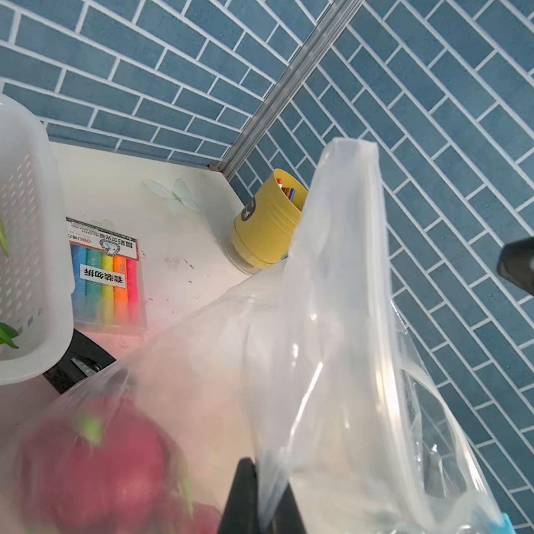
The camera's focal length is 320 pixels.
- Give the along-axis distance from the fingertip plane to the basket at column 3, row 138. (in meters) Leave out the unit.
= 0.265
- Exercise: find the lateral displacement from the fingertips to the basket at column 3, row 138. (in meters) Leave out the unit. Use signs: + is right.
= -0.242
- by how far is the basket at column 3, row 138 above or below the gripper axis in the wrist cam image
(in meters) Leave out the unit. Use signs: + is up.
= 0.063
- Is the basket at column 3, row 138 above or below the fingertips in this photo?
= above
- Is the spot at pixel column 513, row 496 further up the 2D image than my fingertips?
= no
